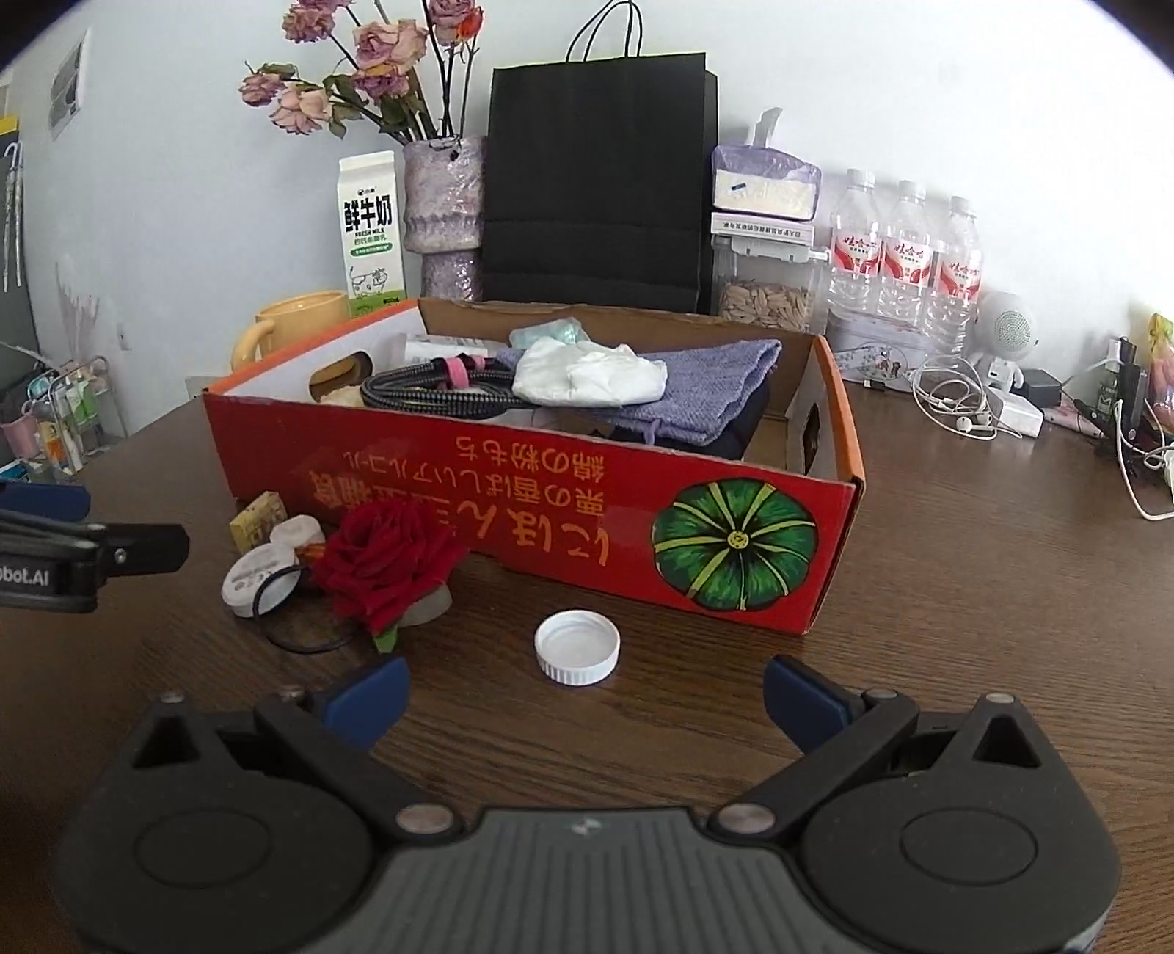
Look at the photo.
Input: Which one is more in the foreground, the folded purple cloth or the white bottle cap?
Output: white bottle cap
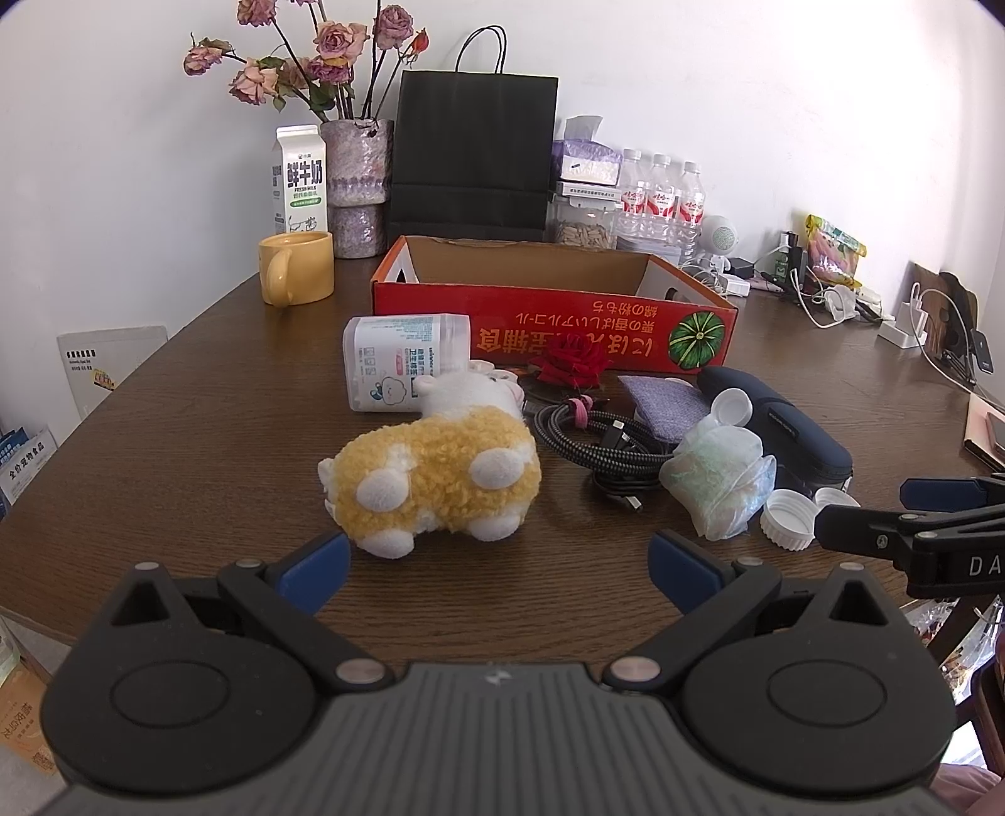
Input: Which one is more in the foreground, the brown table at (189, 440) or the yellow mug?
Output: brown table
